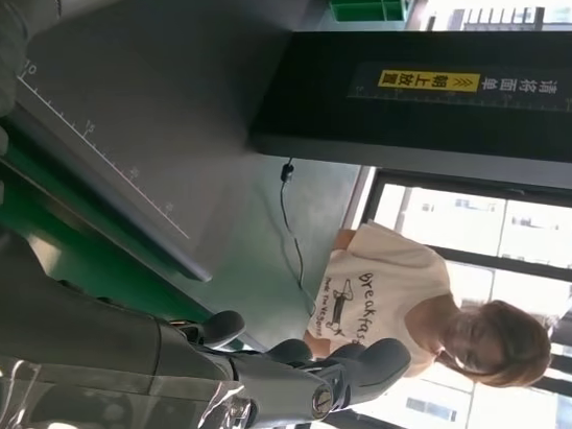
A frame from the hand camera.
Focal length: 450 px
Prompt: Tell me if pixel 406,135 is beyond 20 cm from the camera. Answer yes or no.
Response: yes

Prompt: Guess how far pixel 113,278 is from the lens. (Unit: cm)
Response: 40.1

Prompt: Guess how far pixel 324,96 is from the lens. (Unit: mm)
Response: 458

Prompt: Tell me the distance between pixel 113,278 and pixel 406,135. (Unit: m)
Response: 0.292

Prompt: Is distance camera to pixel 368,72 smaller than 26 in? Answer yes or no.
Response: yes

